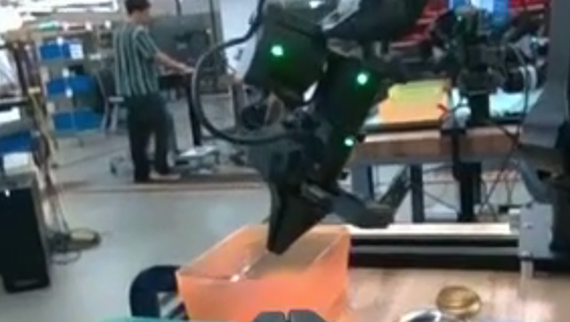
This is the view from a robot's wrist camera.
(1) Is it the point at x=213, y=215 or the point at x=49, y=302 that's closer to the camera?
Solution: The point at x=49, y=302.
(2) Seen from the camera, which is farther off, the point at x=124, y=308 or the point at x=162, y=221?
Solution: The point at x=162, y=221.
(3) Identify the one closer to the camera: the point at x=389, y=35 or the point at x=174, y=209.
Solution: The point at x=389, y=35.
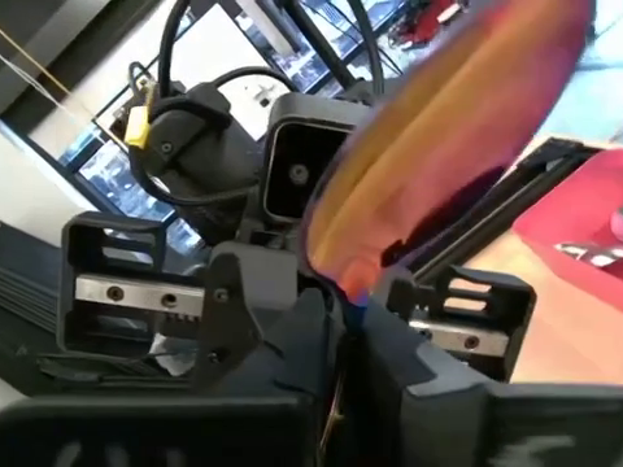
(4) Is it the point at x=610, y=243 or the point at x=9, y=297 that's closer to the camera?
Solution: The point at x=610, y=243.
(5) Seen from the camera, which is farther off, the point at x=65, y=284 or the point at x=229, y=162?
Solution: The point at x=229, y=162.
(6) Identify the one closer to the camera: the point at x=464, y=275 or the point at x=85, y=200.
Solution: The point at x=464, y=275.
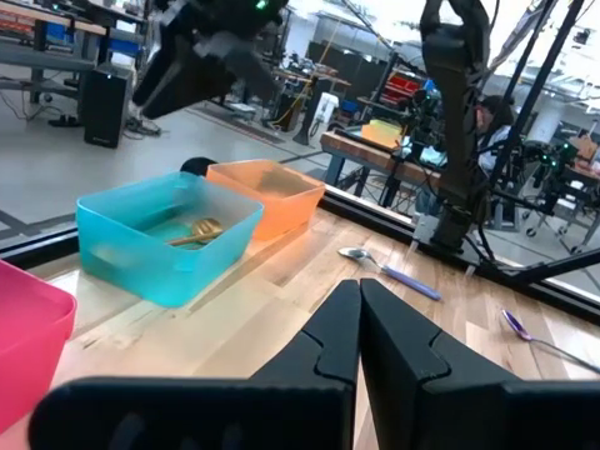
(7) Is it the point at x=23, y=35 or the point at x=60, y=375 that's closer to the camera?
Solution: The point at x=60, y=375.
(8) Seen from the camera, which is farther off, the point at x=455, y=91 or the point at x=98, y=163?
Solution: The point at x=98, y=163.
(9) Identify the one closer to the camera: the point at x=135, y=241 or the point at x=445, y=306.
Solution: The point at x=135, y=241.
